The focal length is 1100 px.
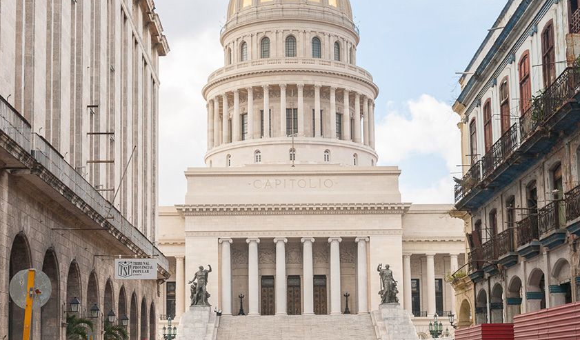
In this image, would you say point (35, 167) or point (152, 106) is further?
point (152, 106)

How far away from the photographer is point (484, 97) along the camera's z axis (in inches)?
1801

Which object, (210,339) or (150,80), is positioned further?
(210,339)

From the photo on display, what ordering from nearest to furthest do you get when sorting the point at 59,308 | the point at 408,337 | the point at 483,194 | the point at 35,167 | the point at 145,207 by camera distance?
the point at 35,167
the point at 59,308
the point at 483,194
the point at 145,207
the point at 408,337

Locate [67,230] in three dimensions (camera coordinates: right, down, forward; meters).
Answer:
(-7.53, 2.03, 37.29)

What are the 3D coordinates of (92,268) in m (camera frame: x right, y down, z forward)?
(-7.72, 3.86, 43.17)

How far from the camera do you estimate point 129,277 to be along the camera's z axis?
36978 millimetres

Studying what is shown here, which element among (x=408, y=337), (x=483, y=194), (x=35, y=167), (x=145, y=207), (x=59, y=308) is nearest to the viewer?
(x=35, y=167)

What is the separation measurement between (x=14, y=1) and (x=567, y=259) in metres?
17.8

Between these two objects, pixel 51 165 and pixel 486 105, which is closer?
pixel 51 165

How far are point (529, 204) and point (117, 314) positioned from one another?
2051 centimetres

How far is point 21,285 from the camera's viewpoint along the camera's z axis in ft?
55.5

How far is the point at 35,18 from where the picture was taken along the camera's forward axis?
33.4 meters

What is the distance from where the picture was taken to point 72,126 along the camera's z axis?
40.2 metres

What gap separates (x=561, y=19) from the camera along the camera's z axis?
33.1 metres

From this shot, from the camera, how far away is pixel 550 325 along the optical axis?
96.1 feet

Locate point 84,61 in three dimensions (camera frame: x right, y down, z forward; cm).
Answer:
(-775, -411, 4148)

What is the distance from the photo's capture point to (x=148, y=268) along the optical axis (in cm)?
3711

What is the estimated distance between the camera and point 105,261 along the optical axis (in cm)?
4579

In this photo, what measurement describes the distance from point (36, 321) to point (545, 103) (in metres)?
16.5

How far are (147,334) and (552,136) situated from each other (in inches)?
1273

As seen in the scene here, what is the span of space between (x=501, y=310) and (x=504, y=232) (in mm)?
6131

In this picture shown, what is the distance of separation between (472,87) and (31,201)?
2181cm
